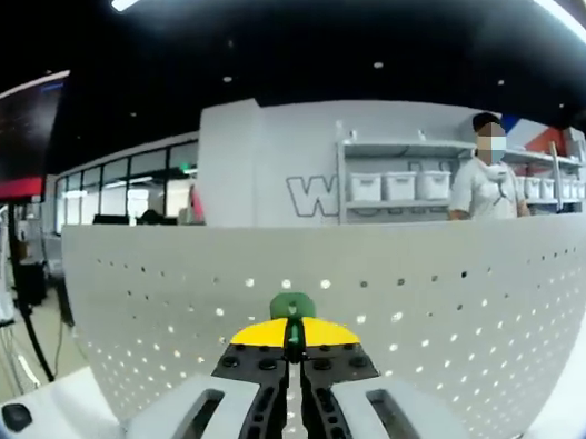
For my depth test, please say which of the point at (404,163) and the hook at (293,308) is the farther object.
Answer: point at (404,163)
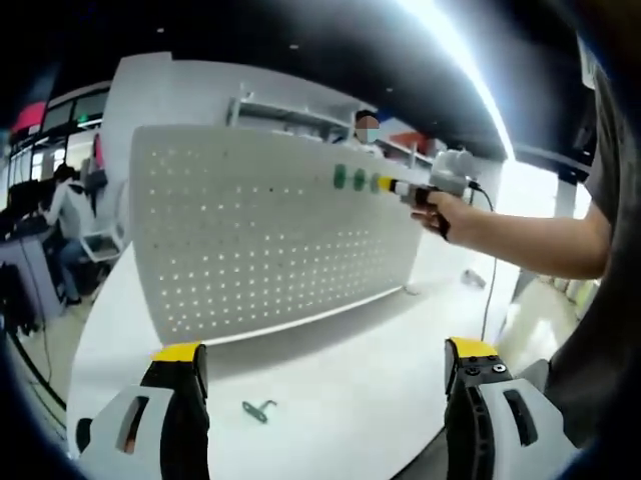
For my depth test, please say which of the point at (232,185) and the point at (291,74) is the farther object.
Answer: point at (291,74)
